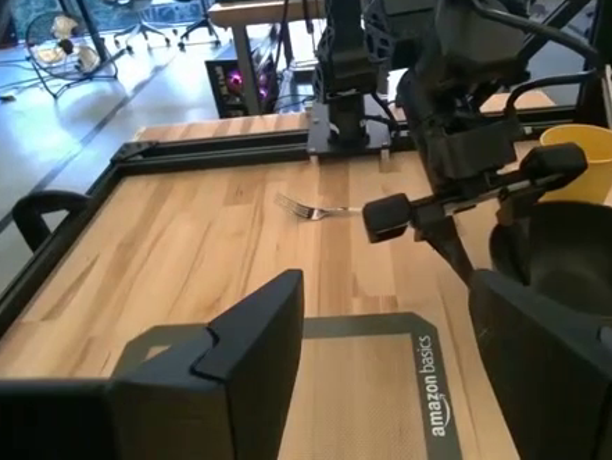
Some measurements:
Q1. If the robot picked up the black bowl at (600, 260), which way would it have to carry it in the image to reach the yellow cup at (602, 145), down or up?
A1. Up.

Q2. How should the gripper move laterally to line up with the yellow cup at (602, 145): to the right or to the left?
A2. Right.

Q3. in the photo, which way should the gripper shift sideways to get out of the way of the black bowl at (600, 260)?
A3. Left.

